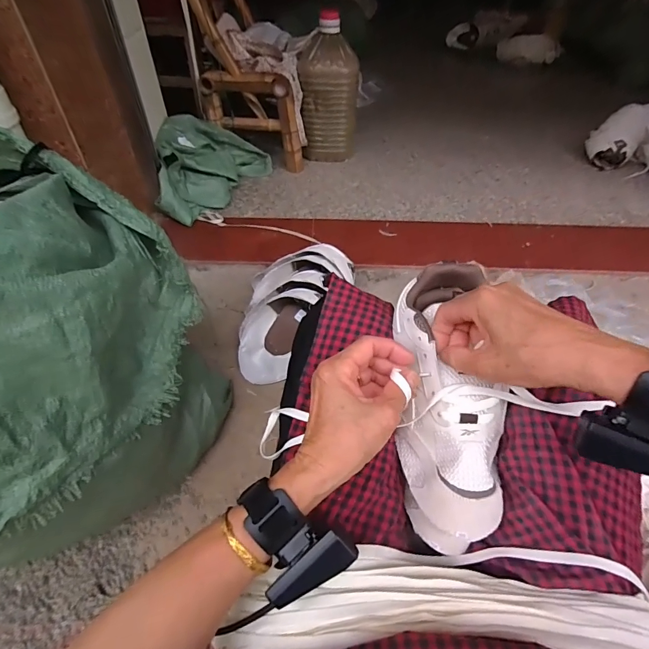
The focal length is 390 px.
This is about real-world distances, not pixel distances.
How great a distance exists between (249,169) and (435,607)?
1.283m

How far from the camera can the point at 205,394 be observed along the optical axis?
733 mm

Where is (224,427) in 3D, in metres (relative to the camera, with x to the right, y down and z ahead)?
(-0.207, 0.213, 0.818)

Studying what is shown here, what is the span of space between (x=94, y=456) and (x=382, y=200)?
102.0 cm

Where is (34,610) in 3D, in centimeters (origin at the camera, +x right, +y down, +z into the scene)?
(-45.9, 45.4, 62.4)

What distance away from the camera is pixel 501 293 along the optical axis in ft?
0.989

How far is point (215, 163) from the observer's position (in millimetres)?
1202

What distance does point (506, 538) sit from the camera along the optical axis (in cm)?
34.4

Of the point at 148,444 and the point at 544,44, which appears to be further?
the point at 544,44

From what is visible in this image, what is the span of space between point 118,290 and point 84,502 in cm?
30.0

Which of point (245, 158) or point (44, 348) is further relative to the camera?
point (245, 158)

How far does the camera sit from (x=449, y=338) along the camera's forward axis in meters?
0.362

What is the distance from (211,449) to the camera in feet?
2.603

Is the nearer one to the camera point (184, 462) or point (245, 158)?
point (184, 462)

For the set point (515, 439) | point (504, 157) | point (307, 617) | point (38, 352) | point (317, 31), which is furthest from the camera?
point (504, 157)

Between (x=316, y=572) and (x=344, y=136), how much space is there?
1.344 metres

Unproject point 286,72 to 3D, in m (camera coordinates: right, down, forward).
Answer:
(-0.121, -0.797, 1.244)

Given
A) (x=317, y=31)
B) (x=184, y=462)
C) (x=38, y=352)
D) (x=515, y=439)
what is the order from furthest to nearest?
(x=317, y=31) > (x=184, y=462) > (x=38, y=352) > (x=515, y=439)

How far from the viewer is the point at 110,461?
530 millimetres

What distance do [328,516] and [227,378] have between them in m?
0.547

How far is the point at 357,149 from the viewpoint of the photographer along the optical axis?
142.4 cm

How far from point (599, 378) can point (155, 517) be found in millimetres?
755

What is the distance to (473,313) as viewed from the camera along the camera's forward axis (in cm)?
31.1
